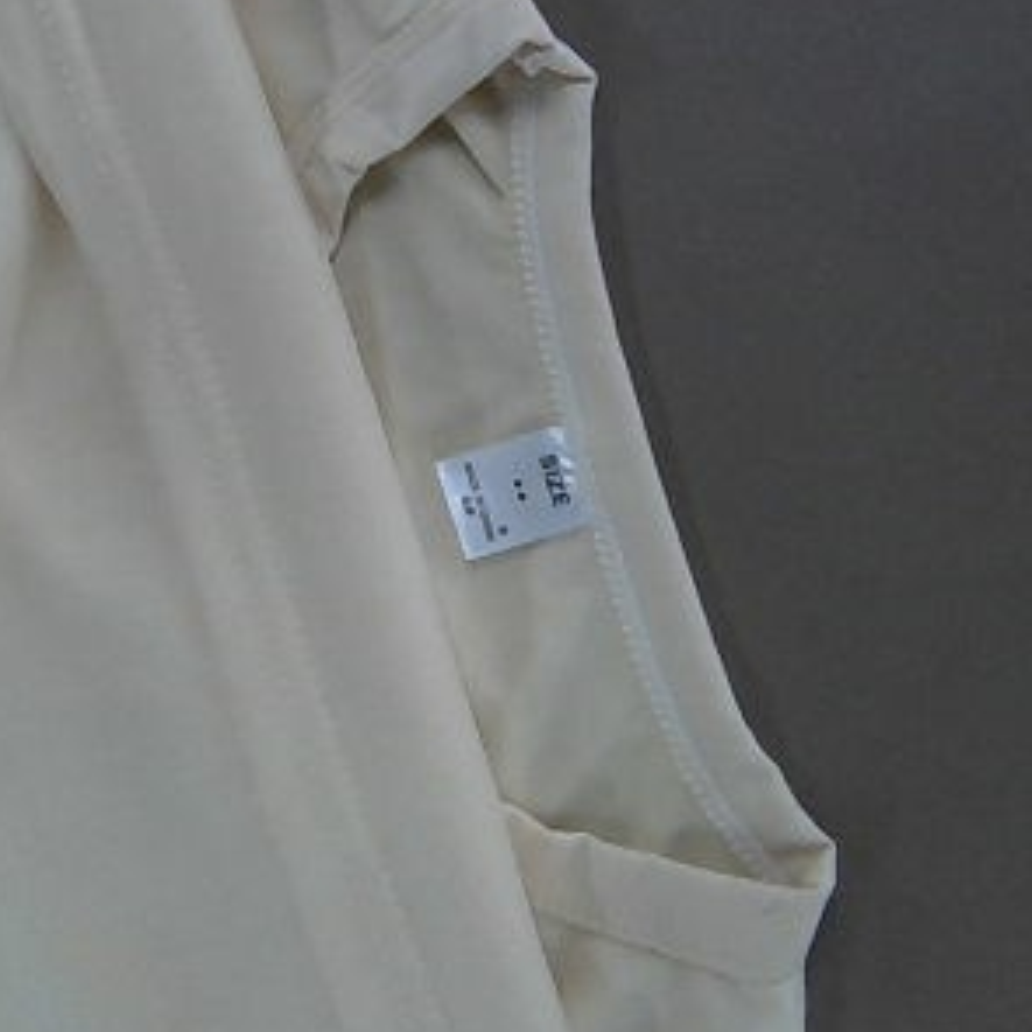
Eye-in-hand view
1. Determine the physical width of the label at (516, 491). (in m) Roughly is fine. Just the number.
0.02
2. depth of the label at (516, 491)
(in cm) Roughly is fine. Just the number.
31
